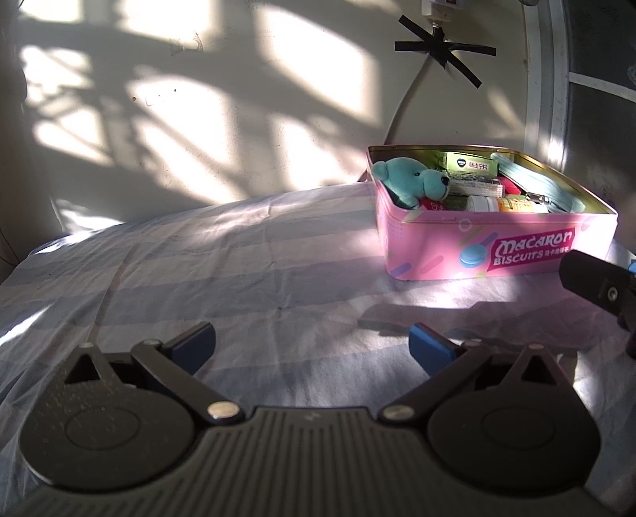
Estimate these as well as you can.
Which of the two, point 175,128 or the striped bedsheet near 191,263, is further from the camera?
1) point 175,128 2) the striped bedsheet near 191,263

1) point 175,128

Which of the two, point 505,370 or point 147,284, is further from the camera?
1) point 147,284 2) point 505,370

1) point 147,284

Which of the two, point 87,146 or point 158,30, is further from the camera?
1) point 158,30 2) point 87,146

2) point 87,146

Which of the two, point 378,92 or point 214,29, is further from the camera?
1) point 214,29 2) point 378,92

2) point 378,92

